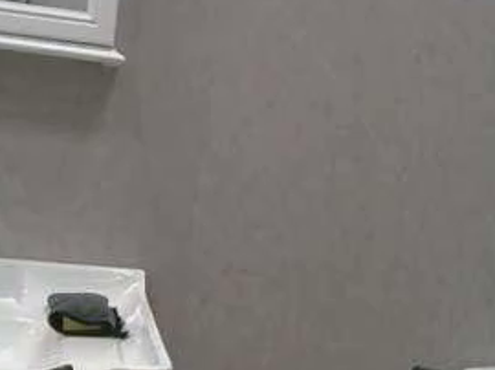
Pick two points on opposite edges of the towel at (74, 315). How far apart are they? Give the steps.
Physical span ≈ 11.5 cm
Opposite edges: (46, 315), (120, 315)
Span in pixels = 120 - 46 = 74 px
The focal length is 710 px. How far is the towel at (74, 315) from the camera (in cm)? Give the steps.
Distance = focal length * physical span / span in pixels = 710 * 11.5 / 74 = 110.3 cm
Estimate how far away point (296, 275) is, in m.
1.360
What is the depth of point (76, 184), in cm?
126.7
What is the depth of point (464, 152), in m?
1.374
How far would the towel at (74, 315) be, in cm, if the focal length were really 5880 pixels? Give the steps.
Distance = focal length * physical span / span in pixels = 5880 * 11.5 / 74 = 913.8 cm
